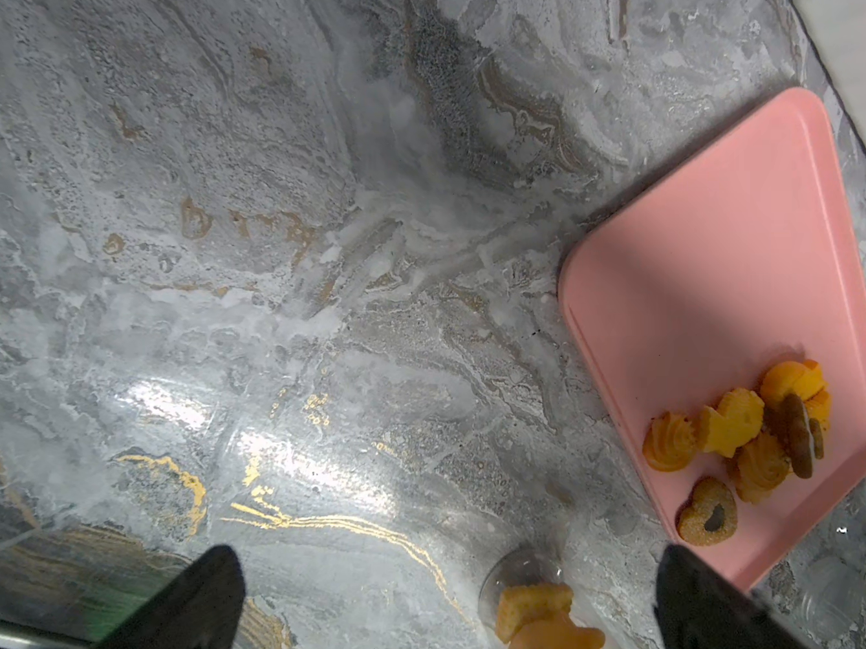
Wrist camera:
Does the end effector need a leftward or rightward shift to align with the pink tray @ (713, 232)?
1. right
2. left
1. right

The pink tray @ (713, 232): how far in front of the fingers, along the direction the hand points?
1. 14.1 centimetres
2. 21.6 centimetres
2. 21.6 centimetres

